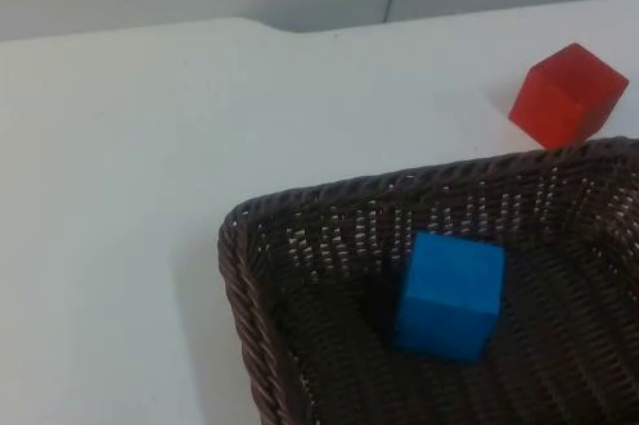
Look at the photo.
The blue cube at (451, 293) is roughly 51 millimeters across.
